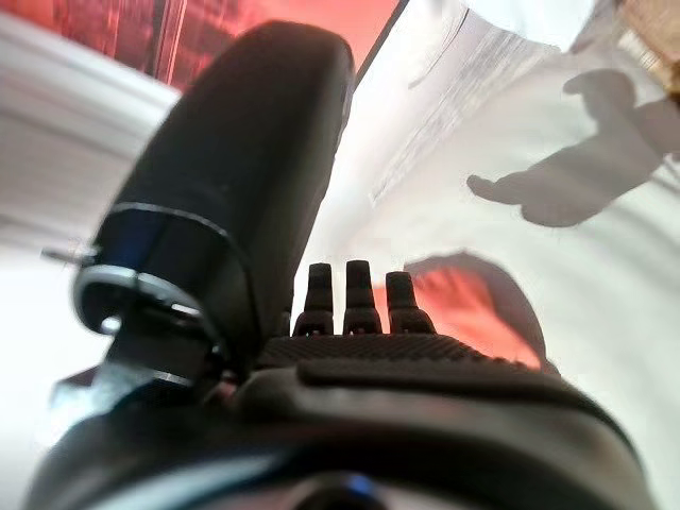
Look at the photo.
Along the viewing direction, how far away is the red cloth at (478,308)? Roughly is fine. Approximately 0.30 m.
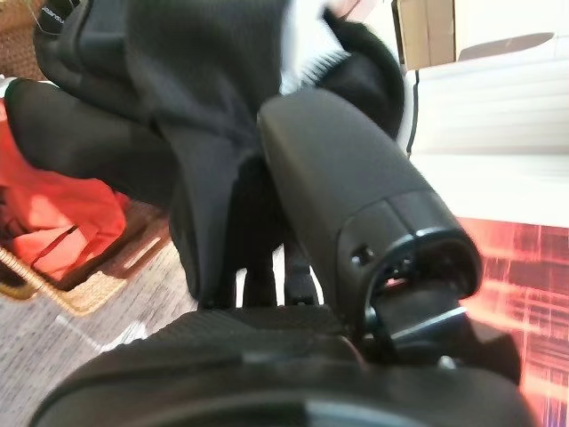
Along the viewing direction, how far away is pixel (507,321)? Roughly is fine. Approximately 1.37 m.
